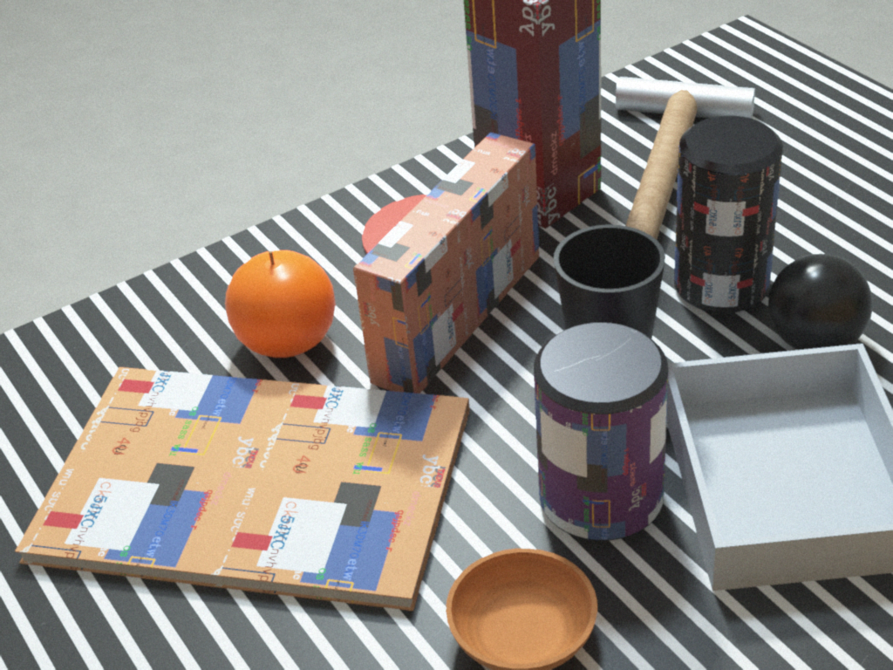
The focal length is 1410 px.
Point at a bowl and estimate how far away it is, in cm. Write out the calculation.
Location: (521, 610)
Opposite edges: (446, 608), (596, 608)
Apparent size = 596 − 446 = 150 px
True size ≈ 8.1 cm
Depth = focal length × true size / apparent size = 1410 × 8.1 / 150 = 76.1 cm
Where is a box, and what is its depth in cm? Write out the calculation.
Location: (448, 263)
Opposite edges: (365, 355), (535, 160)
Apparent size = √((535 − 365)² + (355 − 160)²) = 259 px
True size ≈ 18.4 cm
Depth = focal length × true size / apparent size = 1410 × 18.4 / 259 = 100.2 cm
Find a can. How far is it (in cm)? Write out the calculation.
Location: (726, 213)
Opposite edges: (715, 312), (733, 116)
Apparent size = √((733 − 715)² + (312 − 116)²) = 197 px
True size ≈ 13.3 cm
Depth = focal length × true size / apparent size = 1410 × 13.3 / 197 = 95.2 cm
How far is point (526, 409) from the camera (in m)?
0.913
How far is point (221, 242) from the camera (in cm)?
107.7
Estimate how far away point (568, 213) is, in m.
1.073
